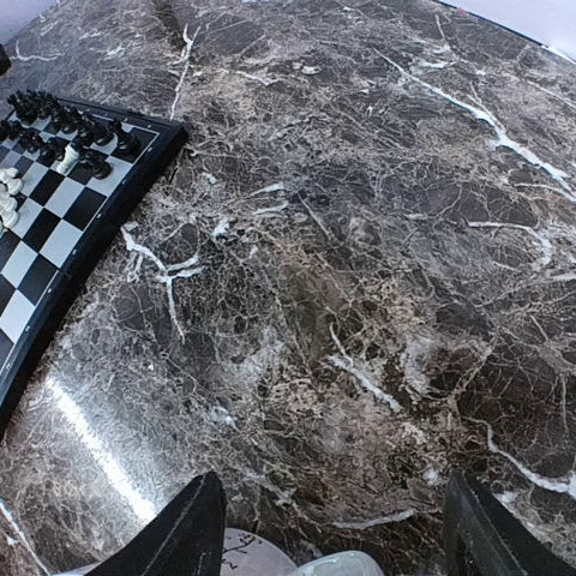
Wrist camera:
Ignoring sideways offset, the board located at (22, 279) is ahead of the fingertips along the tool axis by 0.166 metres.
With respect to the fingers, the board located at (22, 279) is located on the left.
